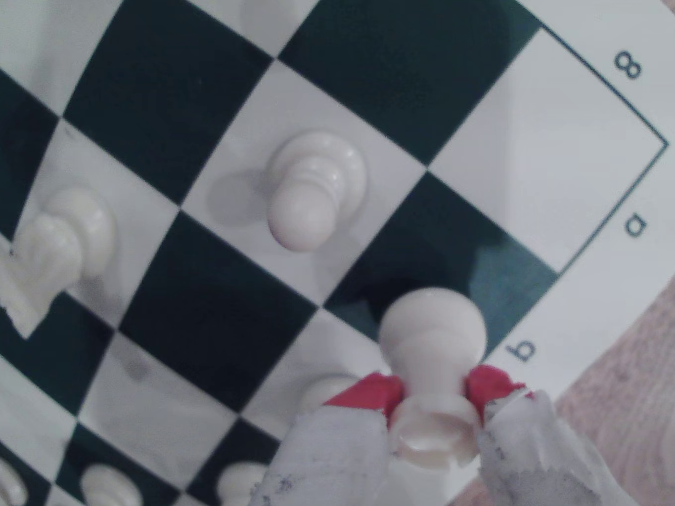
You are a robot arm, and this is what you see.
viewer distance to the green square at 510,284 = 12.4 centimetres
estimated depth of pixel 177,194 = 12.3 centimetres
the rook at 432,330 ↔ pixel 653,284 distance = 5.2 centimetres
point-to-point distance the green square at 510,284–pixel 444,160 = 3.0 centimetres
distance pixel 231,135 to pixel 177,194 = 1.7 centimetres
